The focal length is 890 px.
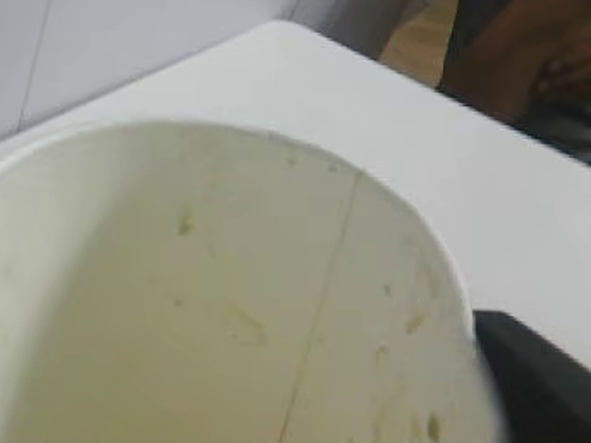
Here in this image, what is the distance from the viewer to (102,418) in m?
0.17

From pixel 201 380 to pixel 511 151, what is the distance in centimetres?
58.2

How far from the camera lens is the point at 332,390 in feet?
0.51

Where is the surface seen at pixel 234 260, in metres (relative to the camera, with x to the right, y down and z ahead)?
(-0.011, 0.007, 0.160)

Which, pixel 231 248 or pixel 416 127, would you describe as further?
pixel 416 127

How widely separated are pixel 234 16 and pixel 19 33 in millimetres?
245

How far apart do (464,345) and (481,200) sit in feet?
1.72

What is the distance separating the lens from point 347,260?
0.15m

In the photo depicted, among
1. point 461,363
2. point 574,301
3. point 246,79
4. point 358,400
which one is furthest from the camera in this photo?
point 246,79

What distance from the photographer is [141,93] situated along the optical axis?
61.8 centimetres

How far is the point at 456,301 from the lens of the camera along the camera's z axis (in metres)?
0.13

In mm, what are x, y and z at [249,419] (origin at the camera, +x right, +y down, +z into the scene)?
(-9, 37, 169)

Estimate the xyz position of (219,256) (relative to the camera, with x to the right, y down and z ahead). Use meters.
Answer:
(-0.014, 0.006, 0.160)

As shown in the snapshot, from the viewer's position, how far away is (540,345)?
0.372 ft

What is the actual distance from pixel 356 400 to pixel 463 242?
1.438 feet

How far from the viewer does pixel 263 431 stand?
169 millimetres

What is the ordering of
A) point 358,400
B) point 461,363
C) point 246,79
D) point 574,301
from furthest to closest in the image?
1. point 246,79
2. point 574,301
3. point 358,400
4. point 461,363

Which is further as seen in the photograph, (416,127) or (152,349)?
(416,127)

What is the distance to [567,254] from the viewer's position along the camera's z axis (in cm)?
60.5

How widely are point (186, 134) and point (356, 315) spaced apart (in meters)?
0.04

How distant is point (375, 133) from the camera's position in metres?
0.67

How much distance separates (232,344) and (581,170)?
605mm
